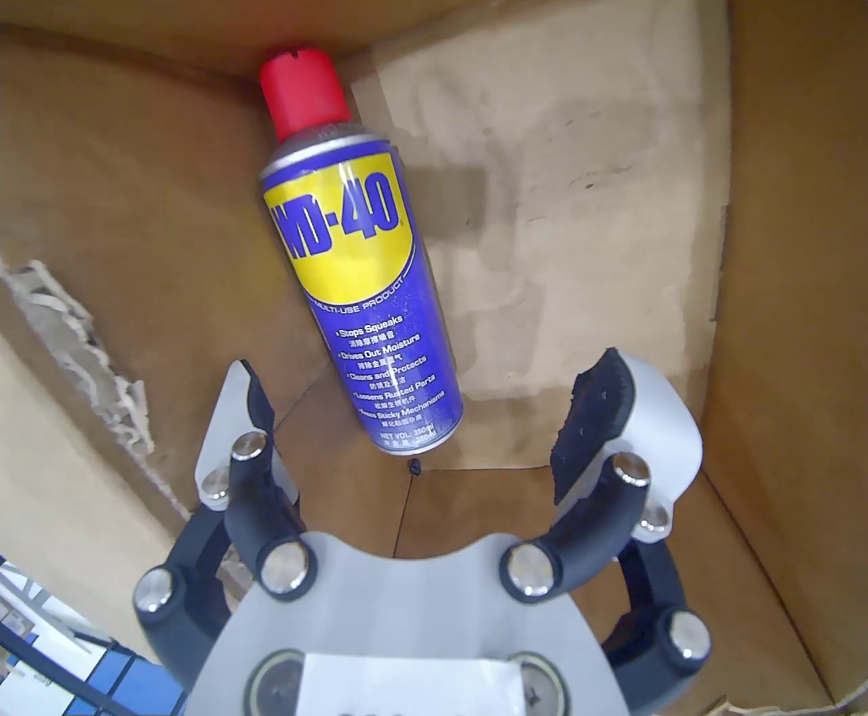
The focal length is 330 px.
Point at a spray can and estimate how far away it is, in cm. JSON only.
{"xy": [333, 180], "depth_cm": 12.4}
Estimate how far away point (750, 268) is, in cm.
14.7
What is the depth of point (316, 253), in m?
0.137
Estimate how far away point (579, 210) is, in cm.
17.0
